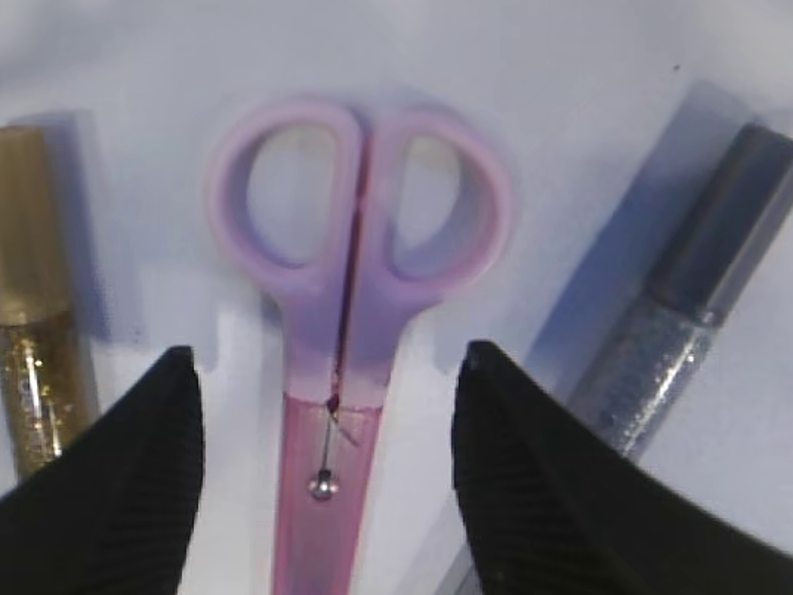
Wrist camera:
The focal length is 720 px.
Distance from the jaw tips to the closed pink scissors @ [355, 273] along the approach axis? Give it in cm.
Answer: 1.6 centimeters
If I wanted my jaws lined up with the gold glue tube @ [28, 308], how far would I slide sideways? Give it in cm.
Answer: 5.0 centimeters left
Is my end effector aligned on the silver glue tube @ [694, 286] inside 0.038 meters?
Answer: no
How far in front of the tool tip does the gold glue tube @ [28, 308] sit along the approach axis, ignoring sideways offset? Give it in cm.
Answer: 0.9 centimeters
